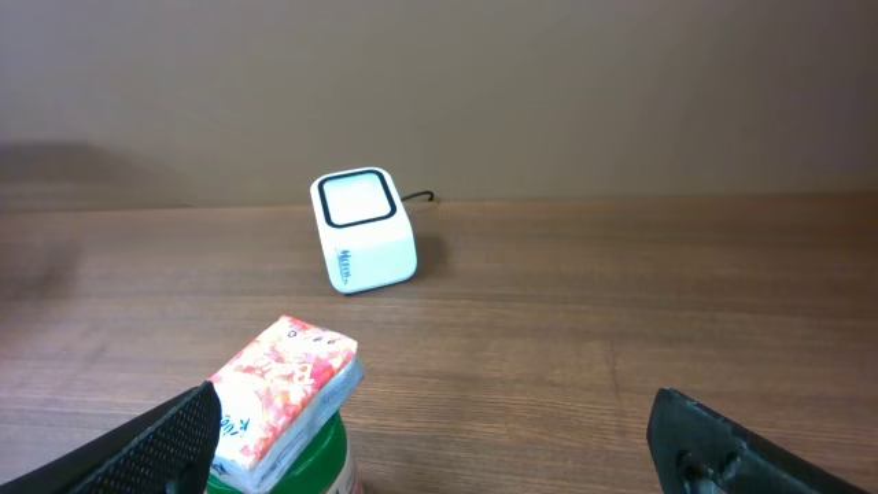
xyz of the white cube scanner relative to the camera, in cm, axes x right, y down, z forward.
(-6.8, -1.8, 43.2)
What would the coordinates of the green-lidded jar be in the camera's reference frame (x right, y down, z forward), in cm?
(-4.9, 9.9, 19.2)
